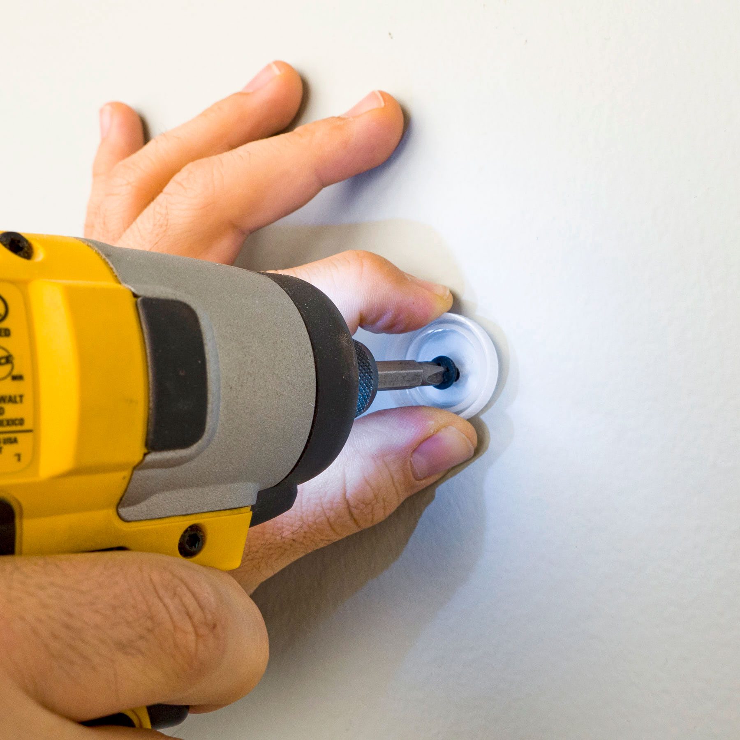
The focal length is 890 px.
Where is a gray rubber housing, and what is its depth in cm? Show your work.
Position in the image: (234, 386)
Opposite edges: (223, 266), (228, 508)
Size in the image = sqrt((228 - 223)^2 + (508 - 266)^2) = 242 px
Real size ≈ 6.1 cm
Distance from the camera = focal length * real size / size in the image = 890 * 6.1 / 242 = 22.4 cm
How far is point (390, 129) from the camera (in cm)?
30.3
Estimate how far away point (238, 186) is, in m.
0.346
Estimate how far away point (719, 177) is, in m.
0.243
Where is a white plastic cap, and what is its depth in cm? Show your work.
Position in the image: (459, 352)
Opposite edges: (387, 342), (495, 382)
Size in the image = sqrt((495 - 387)^2 + (382 - 342)^2) = 115 px
Real size ≈ 3.9 cm
Distance from the camera = focal length * real size / size in the image = 890 * 3.9 / 115 = 30.2 cm
